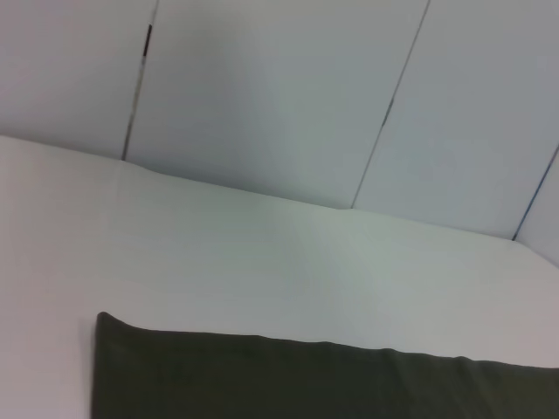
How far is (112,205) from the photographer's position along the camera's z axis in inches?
25.44

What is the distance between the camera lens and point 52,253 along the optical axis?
0.503 m

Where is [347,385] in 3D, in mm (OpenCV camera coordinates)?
(61, 145, 449)

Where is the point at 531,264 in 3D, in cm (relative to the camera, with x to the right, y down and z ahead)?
(45.8, 9.3, 95.6)

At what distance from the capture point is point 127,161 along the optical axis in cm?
80.8

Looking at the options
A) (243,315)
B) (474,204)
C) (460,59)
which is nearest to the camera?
(243,315)

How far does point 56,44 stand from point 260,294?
0.445 m

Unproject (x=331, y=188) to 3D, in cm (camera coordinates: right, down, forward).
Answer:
(9.8, -4.2, 90.9)

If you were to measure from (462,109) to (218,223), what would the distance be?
1.621ft

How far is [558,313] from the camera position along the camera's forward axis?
0.766 m

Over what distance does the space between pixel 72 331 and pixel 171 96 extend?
451 millimetres

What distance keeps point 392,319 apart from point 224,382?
0.823 ft

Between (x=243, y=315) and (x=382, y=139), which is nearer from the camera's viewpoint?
(x=243, y=315)

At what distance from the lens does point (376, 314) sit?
0.587 m

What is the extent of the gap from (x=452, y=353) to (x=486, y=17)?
1.874ft

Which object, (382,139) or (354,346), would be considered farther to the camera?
(382,139)

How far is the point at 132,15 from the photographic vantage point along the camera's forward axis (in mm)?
724

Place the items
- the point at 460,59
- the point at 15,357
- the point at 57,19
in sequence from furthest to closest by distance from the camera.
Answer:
the point at 460,59 → the point at 57,19 → the point at 15,357

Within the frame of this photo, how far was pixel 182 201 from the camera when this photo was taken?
0.730 metres

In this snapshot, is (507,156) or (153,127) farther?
(507,156)

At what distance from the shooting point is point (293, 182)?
886 millimetres

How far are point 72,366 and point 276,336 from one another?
181 mm

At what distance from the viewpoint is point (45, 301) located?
1.417ft
